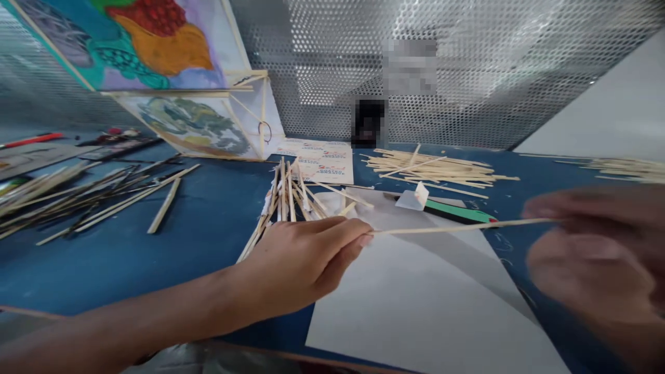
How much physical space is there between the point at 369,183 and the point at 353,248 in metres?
0.245

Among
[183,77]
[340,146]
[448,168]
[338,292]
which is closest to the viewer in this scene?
[338,292]

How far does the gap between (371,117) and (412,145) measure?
17.9cm

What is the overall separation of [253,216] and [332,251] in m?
0.207

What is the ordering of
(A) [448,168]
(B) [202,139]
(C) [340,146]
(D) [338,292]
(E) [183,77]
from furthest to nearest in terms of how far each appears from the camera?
(C) [340,146] > (A) [448,168] > (B) [202,139] > (E) [183,77] > (D) [338,292]

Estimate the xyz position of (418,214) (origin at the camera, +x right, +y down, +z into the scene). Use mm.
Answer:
(155, 64, 284)

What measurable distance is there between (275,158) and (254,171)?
82 mm

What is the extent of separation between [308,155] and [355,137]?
0.155 m

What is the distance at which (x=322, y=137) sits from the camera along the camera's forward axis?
21.96 inches

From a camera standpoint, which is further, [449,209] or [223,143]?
[223,143]

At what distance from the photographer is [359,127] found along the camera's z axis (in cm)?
48.2

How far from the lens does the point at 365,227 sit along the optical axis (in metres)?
0.137

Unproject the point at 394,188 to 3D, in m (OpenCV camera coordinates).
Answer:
(0.134, 0.004, 0.342)

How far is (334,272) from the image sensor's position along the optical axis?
123 mm

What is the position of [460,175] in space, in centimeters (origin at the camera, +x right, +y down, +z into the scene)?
(30.9, -3.7, 38.3)

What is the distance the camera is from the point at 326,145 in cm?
51.4

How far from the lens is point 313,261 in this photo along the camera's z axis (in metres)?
0.111

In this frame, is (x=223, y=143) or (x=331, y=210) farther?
(x=223, y=143)

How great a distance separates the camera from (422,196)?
0.275 meters

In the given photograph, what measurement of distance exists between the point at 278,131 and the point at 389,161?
0.367m

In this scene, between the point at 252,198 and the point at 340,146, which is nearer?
the point at 252,198

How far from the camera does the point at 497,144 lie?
0.511 meters

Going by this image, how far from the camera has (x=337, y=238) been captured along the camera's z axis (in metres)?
0.119
